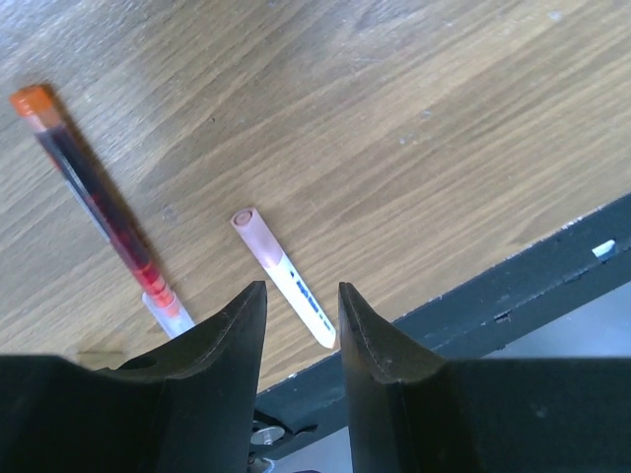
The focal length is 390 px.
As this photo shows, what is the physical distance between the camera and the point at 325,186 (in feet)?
0.566

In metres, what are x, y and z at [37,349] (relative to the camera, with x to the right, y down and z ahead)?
(-0.141, 0.054, 0.192)

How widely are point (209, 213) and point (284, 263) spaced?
4.3 centimetres

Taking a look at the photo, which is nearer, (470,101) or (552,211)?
(470,101)

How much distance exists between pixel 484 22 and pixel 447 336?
0.231m

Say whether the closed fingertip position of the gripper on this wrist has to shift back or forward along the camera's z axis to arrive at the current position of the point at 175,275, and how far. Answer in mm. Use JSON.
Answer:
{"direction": "forward", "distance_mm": 34}

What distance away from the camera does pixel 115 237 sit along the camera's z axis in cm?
14.9

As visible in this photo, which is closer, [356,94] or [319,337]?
[356,94]

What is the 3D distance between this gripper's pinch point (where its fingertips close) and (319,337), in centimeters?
9.6

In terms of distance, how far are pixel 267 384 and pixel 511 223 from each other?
0.649ft

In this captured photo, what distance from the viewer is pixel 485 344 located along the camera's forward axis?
332mm

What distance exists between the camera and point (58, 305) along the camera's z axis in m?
0.176

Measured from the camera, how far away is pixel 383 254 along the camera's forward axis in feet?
0.708

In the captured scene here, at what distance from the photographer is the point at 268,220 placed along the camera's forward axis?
6.95 inches

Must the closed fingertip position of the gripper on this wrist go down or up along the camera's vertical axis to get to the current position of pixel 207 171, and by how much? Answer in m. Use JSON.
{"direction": "up", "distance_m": 0.046}

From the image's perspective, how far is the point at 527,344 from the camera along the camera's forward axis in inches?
14.17

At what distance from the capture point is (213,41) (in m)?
0.121

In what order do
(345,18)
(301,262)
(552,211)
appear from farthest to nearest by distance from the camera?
(552,211) → (301,262) → (345,18)

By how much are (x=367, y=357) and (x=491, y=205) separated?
0.166 meters

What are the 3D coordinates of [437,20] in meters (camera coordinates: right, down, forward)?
(0.042, -0.079, 0.136)

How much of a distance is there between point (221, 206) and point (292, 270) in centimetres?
5.1

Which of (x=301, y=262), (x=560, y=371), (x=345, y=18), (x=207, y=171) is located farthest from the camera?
(x=301, y=262)

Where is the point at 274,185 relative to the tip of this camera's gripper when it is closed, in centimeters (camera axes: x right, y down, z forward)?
(-1.2, -4.2, 1.6)

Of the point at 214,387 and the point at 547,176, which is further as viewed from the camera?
the point at 547,176

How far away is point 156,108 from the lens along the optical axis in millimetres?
130

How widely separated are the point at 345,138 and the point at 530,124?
0.093m

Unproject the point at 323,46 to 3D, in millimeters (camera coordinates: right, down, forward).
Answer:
(2, -67, 132)
